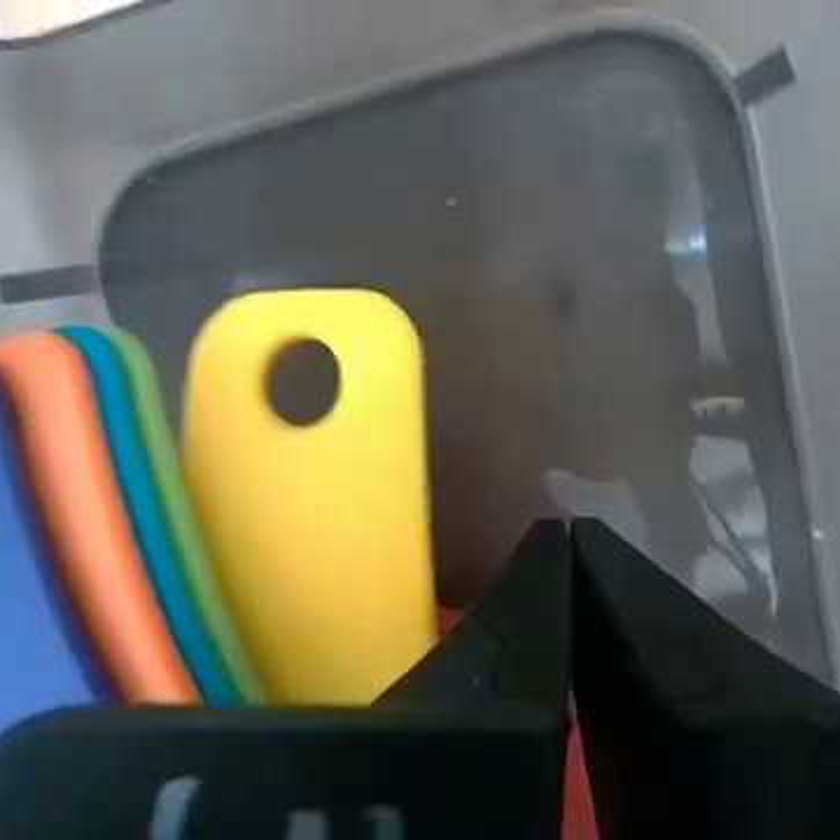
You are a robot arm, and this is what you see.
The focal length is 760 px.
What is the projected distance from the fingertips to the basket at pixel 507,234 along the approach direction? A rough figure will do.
4 cm
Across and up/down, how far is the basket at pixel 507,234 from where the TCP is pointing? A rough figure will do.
1 cm left and 4 cm up
